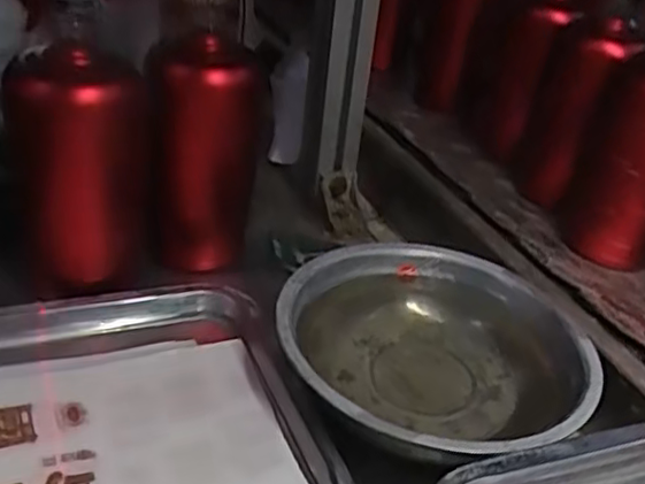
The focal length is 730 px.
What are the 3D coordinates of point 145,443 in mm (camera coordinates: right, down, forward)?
(-99, 112, 410)

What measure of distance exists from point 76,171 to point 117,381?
166mm

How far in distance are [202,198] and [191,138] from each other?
0.266 feet

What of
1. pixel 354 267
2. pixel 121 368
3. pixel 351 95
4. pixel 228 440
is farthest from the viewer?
pixel 351 95

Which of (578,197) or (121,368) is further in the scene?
(578,197)

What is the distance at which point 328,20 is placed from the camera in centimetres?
72.1

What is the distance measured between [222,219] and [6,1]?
30.2 centimetres

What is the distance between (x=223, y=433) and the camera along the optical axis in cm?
42.0

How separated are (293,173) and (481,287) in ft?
0.92

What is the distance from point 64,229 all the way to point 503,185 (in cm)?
42.2

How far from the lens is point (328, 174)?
0.68m

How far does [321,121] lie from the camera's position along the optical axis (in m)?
0.75

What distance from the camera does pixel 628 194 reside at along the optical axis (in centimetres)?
59.3

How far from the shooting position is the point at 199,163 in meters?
0.56

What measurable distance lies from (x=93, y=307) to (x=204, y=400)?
0.11 metres

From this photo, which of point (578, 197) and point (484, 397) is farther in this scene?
point (578, 197)

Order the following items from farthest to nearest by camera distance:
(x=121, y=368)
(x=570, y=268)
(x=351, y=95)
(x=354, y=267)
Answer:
(x=351, y=95)
(x=570, y=268)
(x=354, y=267)
(x=121, y=368)

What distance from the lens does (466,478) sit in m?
0.35

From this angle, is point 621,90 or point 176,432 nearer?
point 176,432

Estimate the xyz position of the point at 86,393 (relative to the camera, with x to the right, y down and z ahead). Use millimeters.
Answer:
(-140, 91, 439)

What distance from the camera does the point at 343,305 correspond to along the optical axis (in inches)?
20.01

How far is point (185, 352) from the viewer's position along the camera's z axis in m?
0.48

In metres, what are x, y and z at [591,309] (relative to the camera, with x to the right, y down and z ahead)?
(0.207, 0.052, 0.552)
